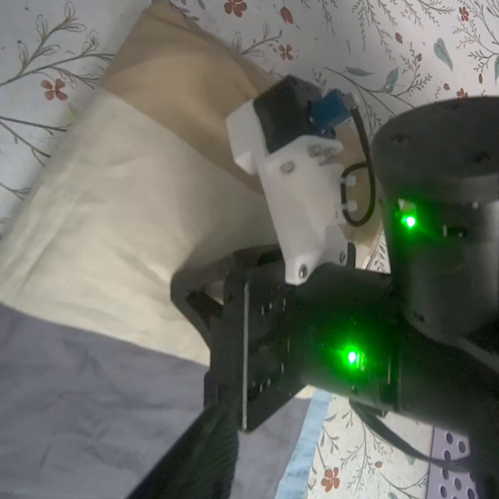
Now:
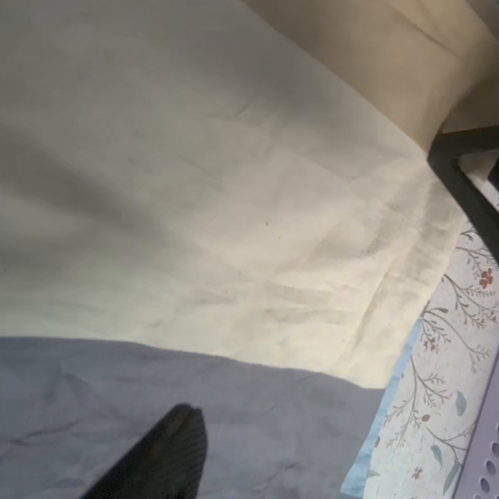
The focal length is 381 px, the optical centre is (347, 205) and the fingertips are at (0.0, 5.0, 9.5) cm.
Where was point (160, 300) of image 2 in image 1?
[148, 315]
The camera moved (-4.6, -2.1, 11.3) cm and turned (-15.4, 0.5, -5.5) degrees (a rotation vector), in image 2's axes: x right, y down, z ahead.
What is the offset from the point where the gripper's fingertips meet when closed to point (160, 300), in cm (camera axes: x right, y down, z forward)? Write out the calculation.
In image 1: (148, 315)
Lens distortion: small, but non-square pixels can throw off triangulation
Depth by eye ≈ 14.8 cm
Right of the camera ≈ -7.3 cm
Down from the camera ≈ 3.4 cm
From the fingertips = (right, down, depth) - fingertips = (-7.3, 3.4, 14.8) - (0.0, 5.0, 9.5) = (-7.3, -1.6, 5.3) cm
If I closed now, would that point be between the fingertips? no
